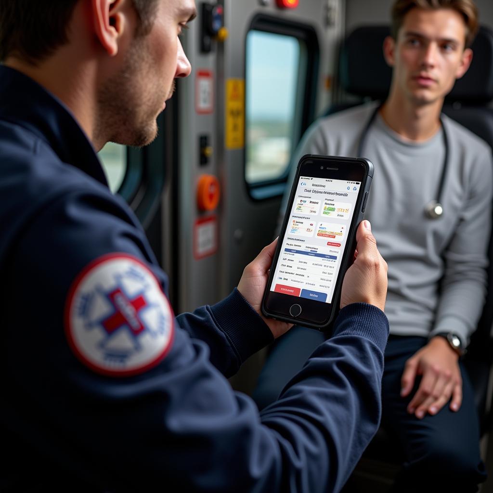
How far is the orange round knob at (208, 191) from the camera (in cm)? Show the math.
Edge pixels: (208, 174), (208, 212)
True span ≈ 14.3 cm
Apparent span = 212 − 174 = 38 px
Focal length ≈ 570 px
Depth = focal length × true span ÷ apparent span = 570 × 14.3 ÷ 38 = 214.5 cm
